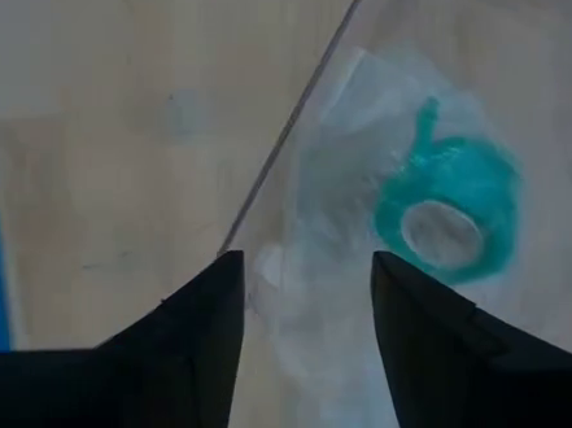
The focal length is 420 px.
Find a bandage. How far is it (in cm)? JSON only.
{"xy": [449, 208], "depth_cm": 22.1}
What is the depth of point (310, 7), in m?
0.228
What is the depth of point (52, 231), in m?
0.254
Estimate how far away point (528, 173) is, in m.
0.219
